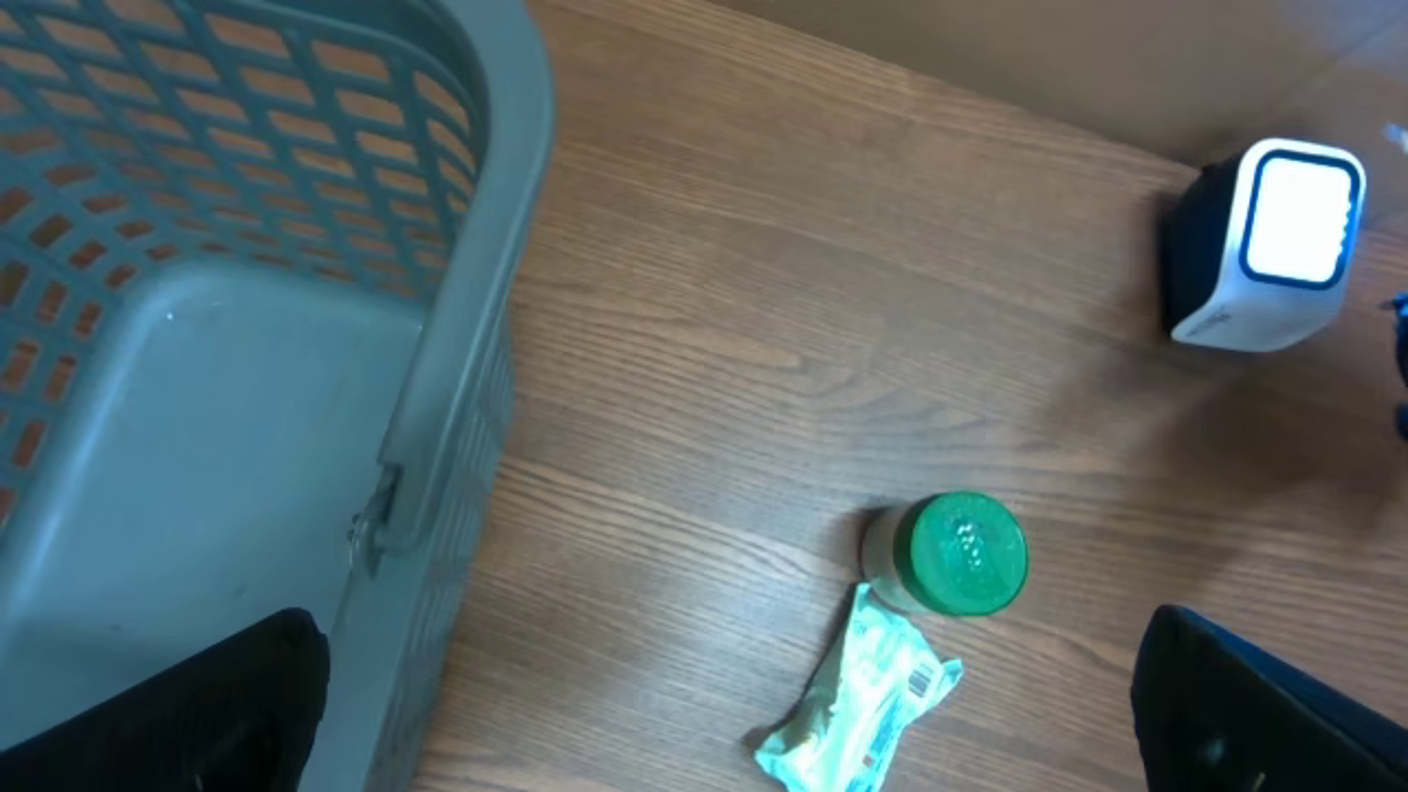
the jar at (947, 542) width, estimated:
0.061m
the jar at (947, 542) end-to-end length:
0.097m
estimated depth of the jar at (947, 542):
0.373m
